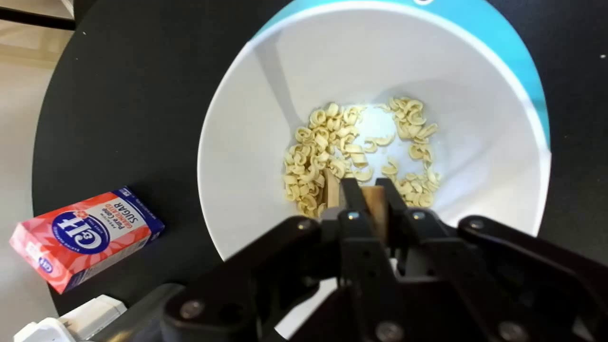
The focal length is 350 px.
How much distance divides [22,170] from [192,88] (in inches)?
27.39

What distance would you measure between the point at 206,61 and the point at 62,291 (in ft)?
1.143

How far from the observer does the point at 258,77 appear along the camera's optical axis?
1.023 ft

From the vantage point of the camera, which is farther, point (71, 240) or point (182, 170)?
point (182, 170)

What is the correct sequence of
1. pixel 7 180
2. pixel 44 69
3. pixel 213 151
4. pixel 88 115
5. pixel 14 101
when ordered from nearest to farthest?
pixel 213 151 → pixel 88 115 → pixel 7 180 → pixel 14 101 → pixel 44 69

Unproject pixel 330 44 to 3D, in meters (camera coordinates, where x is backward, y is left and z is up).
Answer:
(-0.302, -0.021, 0.110)

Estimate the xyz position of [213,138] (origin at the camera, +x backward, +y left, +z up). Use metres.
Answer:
(-0.319, 0.085, 0.030)

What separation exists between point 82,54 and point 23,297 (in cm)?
56.4

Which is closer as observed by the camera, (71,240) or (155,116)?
(71,240)

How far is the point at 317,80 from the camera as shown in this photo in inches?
13.73

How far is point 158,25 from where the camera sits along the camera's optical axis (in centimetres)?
49.6

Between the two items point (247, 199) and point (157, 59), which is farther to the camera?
point (157, 59)

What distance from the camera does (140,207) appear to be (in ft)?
1.858

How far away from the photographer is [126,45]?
1.718 feet

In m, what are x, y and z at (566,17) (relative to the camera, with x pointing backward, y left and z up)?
(-0.336, -0.251, 0.148)

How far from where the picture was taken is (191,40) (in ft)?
1.585

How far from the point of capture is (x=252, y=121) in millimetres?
344

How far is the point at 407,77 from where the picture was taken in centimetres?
32.6

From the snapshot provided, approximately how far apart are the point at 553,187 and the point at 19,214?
1.050m

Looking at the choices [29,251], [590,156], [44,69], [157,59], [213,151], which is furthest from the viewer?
[44,69]

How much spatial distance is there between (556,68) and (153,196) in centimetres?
57.1

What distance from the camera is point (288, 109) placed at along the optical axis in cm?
37.0

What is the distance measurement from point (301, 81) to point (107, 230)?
0.363 m
